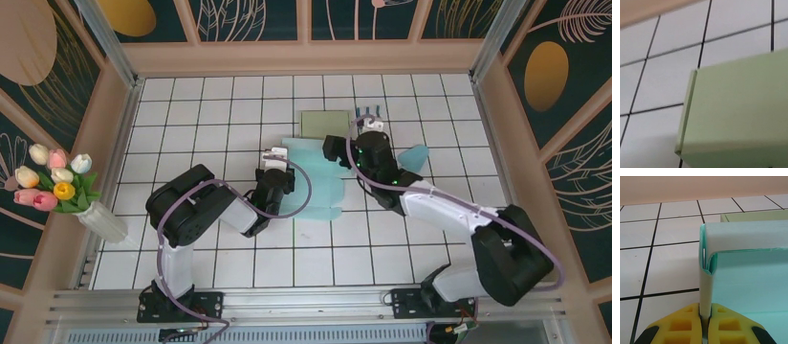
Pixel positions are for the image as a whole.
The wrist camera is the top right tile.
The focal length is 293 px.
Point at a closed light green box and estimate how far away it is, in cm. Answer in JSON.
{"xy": [766, 113], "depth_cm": 25.1}
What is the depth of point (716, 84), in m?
0.294
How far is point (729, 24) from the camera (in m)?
0.402
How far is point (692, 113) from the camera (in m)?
0.288
